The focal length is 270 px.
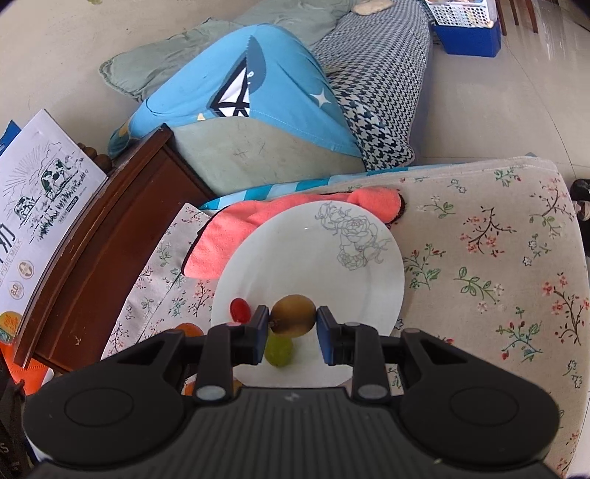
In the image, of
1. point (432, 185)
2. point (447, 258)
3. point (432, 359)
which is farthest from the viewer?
point (432, 185)

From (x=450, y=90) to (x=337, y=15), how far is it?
2.263ft

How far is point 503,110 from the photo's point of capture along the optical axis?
68.4 centimetres

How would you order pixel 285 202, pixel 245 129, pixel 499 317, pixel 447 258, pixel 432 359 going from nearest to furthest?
pixel 432 359, pixel 499 317, pixel 447 258, pixel 285 202, pixel 245 129

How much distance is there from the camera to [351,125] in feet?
1.195

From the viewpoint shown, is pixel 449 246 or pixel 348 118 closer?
pixel 449 246

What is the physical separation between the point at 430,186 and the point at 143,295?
43.9 centimetres

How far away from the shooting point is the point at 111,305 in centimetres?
37.8

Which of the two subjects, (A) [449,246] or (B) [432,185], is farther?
(B) [432,185]

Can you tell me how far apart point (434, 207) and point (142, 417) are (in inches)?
11.15

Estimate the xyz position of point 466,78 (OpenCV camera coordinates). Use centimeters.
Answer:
(81.3, -78.9, 89.9)

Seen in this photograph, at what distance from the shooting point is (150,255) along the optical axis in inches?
17.24

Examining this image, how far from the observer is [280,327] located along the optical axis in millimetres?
134

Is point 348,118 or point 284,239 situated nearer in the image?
point 284,239

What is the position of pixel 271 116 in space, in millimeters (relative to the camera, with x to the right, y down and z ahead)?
(-26, -167, 323)

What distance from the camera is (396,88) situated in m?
0.518

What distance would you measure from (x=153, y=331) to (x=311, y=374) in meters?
0.275

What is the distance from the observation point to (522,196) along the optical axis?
195 millimetres

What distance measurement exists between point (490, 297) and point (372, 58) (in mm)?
580

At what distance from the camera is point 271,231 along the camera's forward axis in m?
0.317

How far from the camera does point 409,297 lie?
0.696ft

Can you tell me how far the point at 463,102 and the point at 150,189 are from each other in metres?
1.114

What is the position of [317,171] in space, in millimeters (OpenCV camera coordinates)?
(38, -110, 384)
